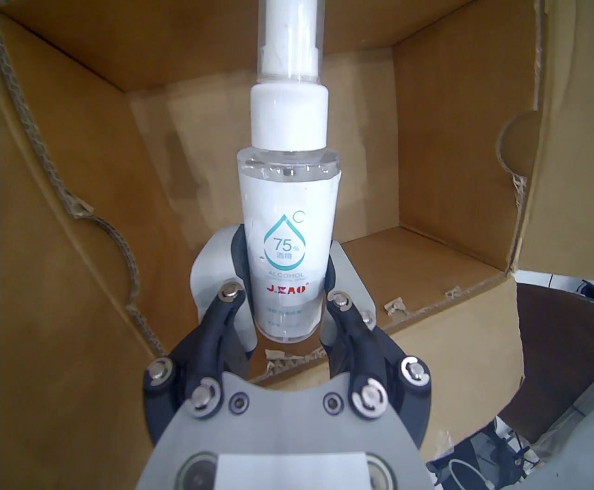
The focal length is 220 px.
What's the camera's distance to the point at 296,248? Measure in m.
0.094 m
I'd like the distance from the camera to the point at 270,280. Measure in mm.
104 mm
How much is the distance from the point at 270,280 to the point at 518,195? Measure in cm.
21.7 cm
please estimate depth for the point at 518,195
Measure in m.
0.171 m
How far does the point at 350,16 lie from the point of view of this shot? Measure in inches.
6.1 in
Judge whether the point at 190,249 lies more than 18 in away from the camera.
no
